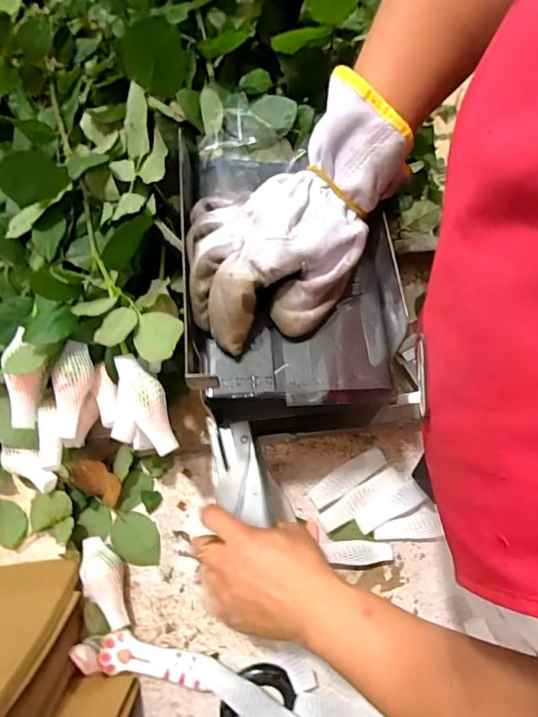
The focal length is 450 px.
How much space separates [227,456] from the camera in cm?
38.6

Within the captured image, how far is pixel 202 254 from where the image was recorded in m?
0.31

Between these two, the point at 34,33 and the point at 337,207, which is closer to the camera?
the point at 337,207

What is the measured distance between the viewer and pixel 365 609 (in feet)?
0.91

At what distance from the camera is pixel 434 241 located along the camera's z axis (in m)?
0.54

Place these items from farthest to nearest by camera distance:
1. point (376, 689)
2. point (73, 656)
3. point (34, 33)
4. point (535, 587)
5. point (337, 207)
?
point (34, 33) > point (73, 656) > point (337, 207) > point (376, 689) > point (535, 587)

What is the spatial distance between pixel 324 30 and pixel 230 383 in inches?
12.98

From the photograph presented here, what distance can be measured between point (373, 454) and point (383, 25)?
1.140 ft

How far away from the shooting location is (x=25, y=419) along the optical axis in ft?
1.30

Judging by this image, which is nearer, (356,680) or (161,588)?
(356,680)

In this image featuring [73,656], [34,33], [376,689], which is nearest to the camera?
[376,689]

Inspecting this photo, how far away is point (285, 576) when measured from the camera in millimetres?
300

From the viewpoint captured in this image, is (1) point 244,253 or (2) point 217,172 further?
(2) point 217,172

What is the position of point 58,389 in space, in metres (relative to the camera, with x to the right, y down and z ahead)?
(-0.176, 0.029, 0.392)

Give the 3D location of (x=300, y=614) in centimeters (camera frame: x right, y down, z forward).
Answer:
(2.1, 17.3, 28.3)

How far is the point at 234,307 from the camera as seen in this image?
1.014ft

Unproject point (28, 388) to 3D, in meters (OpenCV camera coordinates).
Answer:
(-0.204, 0.029, 0.400)

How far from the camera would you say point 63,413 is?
0.40m

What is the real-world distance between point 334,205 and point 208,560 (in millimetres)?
282

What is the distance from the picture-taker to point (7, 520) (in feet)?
1.48

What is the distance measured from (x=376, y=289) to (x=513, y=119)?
19.5cm

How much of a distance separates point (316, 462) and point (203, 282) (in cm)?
23.1

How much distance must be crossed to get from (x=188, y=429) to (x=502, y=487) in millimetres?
337
